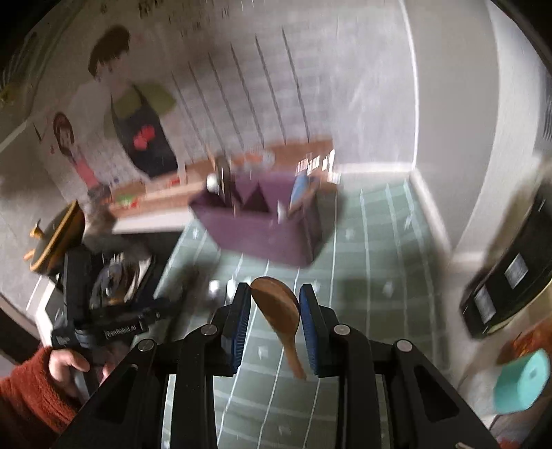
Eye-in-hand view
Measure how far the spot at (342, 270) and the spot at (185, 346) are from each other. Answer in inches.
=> 10.0 inches
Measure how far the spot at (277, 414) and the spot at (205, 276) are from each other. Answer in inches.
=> 9.6 inches
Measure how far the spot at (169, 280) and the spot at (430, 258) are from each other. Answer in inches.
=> 16.5 inches
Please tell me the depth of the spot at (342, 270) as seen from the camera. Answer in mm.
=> 283 millimetres
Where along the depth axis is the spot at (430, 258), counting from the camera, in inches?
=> 8.7 inches
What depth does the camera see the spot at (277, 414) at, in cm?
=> 17.4 centimetres
